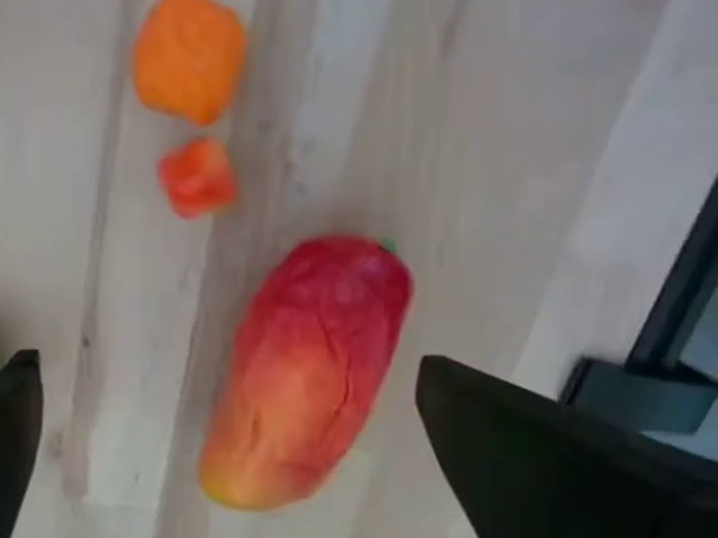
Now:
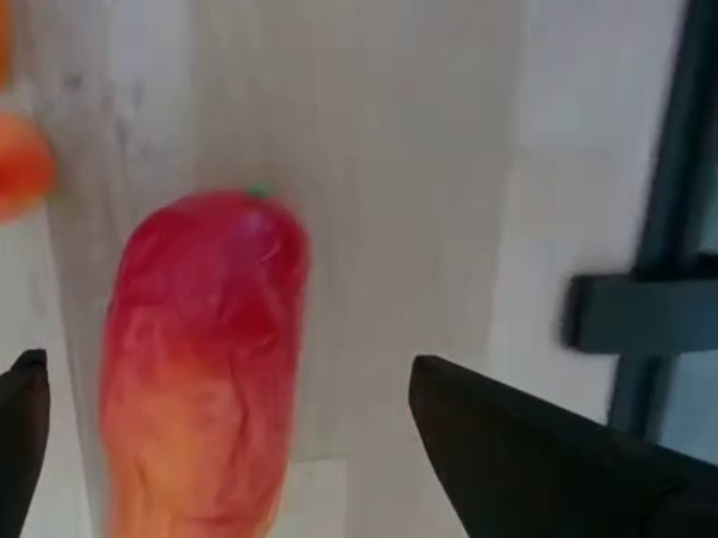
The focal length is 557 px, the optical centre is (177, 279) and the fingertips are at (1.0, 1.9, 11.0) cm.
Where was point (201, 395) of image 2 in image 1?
[319, 378]
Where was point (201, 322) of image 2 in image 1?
[332, 328]
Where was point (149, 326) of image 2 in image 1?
[293, 321]
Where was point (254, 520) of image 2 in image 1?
[319, 474]
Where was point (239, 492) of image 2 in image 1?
[321, 451]
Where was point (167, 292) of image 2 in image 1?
[312, 300]
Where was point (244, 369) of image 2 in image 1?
[353, 367]
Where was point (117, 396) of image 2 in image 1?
[254, 365]
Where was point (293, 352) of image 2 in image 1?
[388, 363]
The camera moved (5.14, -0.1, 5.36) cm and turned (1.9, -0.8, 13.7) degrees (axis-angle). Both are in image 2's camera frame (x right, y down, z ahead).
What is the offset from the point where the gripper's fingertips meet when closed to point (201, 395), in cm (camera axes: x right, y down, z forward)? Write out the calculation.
In image 1: (319, 378)
Lens distortion: small
Without the rotation = (319, 378) rotated by (-1.9, 0.8, -13.7) degrees = (350, 360)
Shift in x = 350 − 201 = 149 px
Pixels from centre = 350 − 177 = 173 px
Depth = (focal length × move right − pixels from centre × move ahead) / shift = (557 × 5.14 − 173 × 5.36) / 149 = (2862.98 − 927.28) / 149 = 1935.7 / 149 = 13.0 cm
Right of the camera = (x − centre x) × depth / focal length = (201 − 177) × 13.0 / 557 = 0.6 cm
Down from the camera = (y − centre y) × depth / focal length = (395 − 279) × 13.0 / 557 = 2.7 cm
From the fingertips = (right, down, depth) − fingertips = (0.6, 2.7, 13.0) − (1.0, 1.9, 11.0) = (-0.4, 0.8, 2.0) cm
If I closed now, would that point be between the fingertips? no
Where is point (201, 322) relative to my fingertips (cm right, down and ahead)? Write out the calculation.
In image 1: (332, 328)
Lens distortion: small
Without the rotation = (332, 328) rotated by (-1.9, 0.8, -13.7) degrees = (350, 307)
Shift in x = 350 − 201 = 149 px
Pixels from centre = 350 − 177 = 173 px
Depth = (focal length × move right − pixels from centre × move ahead) / shift = (557 × 5.14 − 173 × 5.36) / 149 = (2862.98 − 927.28) / 149 = 1935.7 / 149 = 13.0 cm
Right of the camera = (x − centre x) × depth / focal length = (201 − 177) × 13.0 / 557 = 0.6 cm
Down from the camera = (y − centre y) × depth / focal length = (322 − 279) × 13.0 / 557 = 1.0 cm
From the fingertips = (right, down, depth) − fingertips = (0.6, 1.0, 13.0) − (1.0, 1.9, 11.0) = (-0.4, -0.9, 2.0) cm
If I closed now, would that point be between the fingertips? no
